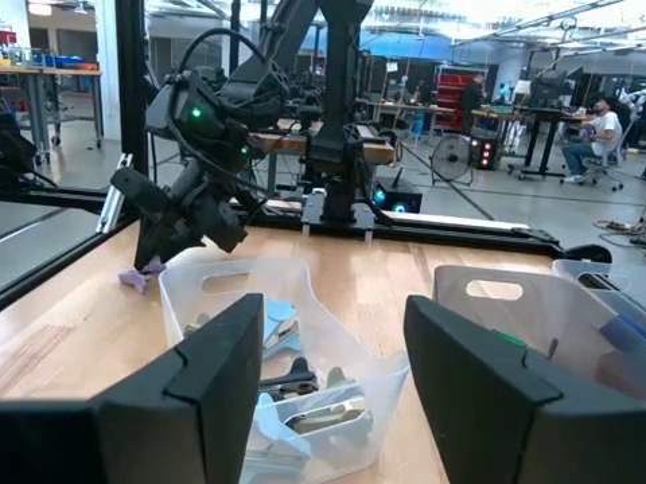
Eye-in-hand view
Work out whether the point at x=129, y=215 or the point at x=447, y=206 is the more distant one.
The point at x=447, y=206.
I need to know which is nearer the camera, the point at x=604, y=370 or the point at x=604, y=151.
The point at x=604, y=370.
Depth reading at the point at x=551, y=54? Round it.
4.8m.
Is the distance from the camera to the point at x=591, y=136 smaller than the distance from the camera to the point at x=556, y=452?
No.
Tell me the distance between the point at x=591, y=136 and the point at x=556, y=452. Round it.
5.5m.
